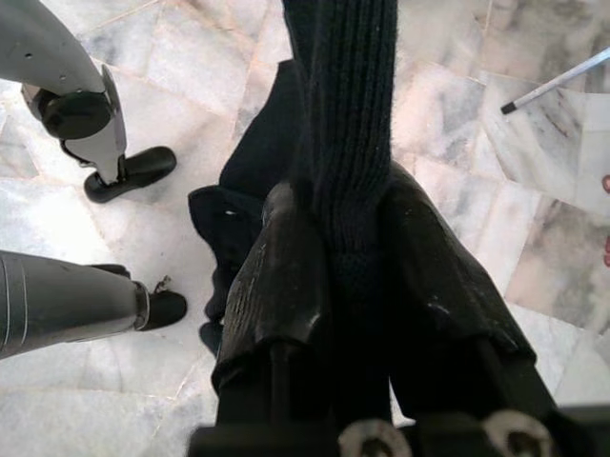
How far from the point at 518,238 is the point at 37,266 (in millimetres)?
946

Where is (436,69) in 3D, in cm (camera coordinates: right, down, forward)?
(32.2, -37.9, 94.0)

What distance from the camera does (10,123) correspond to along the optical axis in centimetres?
74.0

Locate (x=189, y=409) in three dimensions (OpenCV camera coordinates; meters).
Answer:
(-0.220, 0.355, 0.717)

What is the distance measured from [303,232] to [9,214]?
862mm

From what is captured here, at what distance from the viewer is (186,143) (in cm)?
80.1

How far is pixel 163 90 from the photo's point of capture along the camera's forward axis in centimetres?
80.6

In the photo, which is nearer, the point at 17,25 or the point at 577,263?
the point at 17,25

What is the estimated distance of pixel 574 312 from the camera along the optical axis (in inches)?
35.51

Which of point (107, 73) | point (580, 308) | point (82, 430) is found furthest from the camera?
point (580, 308)

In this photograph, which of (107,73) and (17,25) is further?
(107,73)

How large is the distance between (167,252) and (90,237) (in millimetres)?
148

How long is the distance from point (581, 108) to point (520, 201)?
320mm

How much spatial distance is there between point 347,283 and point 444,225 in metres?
0.02

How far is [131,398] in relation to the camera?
704mm

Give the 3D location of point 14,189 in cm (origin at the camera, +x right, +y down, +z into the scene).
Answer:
(-55.6, -6.2, 72.5)

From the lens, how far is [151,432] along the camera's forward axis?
70.0 centimetres

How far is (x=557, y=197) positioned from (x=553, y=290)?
230mm

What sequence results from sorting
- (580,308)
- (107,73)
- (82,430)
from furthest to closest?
(580,308) → (82,430) → (107,73)

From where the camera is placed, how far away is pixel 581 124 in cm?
98.0

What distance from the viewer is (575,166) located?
0.96m

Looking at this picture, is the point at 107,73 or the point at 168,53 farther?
the point at 168,53

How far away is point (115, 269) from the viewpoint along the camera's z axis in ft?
1.42
